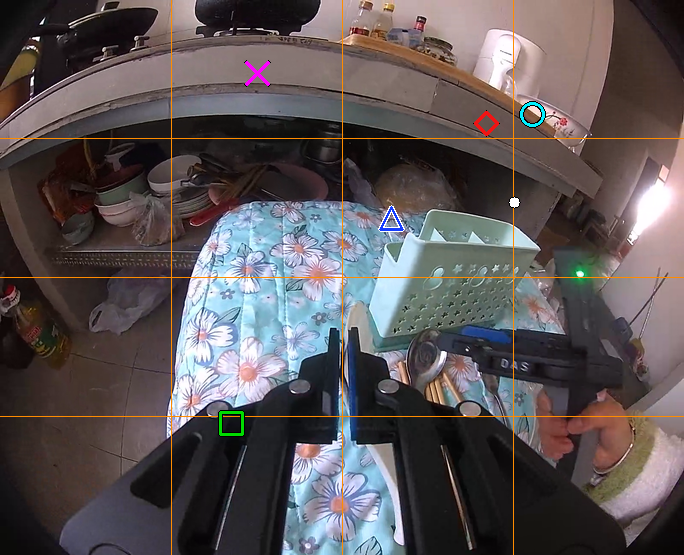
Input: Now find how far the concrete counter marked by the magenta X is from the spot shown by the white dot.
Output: 24.9 inches
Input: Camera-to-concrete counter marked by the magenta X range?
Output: 9.3 inches
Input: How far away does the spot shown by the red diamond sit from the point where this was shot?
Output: 12.5 inches
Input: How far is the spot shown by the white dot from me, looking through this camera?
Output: 21.8 inches
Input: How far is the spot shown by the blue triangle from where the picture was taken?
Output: 18.3 inches
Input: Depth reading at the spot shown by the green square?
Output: 2.5 inches
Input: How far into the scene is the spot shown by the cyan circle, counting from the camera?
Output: 12.6 inches
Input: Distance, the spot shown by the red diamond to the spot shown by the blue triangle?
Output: 9.5 inches
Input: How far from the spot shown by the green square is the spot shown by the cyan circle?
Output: 22.2 inches
